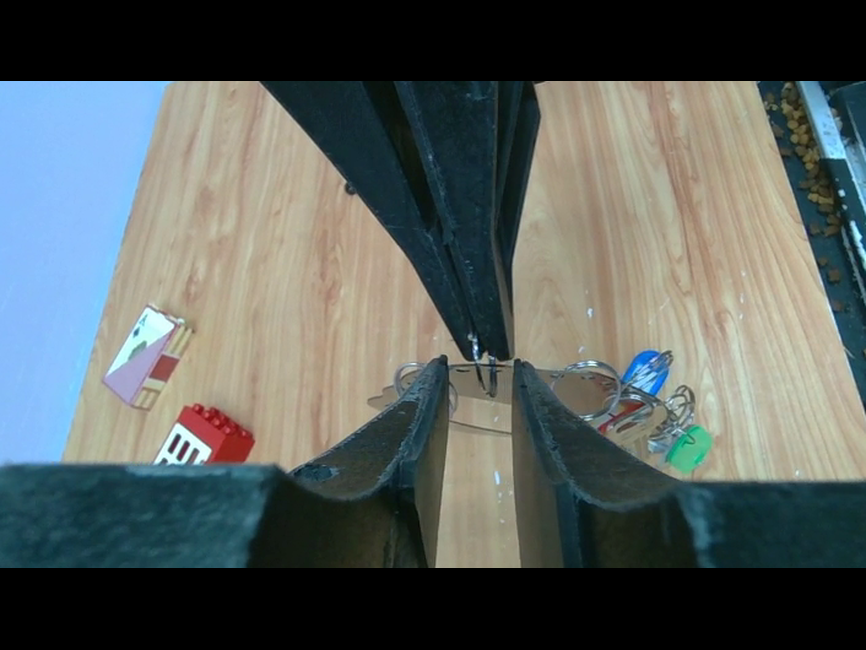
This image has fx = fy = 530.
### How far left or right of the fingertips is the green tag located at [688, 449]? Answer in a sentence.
In the left-right direction, the green tag located at [688, 449] is displaced from the claw by 0.117m to the right.

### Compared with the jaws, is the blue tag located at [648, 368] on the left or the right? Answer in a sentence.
The blue tag located at [648, 368] lies to the gripper's right.

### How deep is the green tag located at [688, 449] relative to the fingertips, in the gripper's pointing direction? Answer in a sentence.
The green tag located at [688, 449] lies ahead of the gripper tips, along the gripper axis, by 0.047m.

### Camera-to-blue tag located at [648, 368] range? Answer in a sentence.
The blue tag located at [648, 368] lies at roughly 0.326m from the camera.

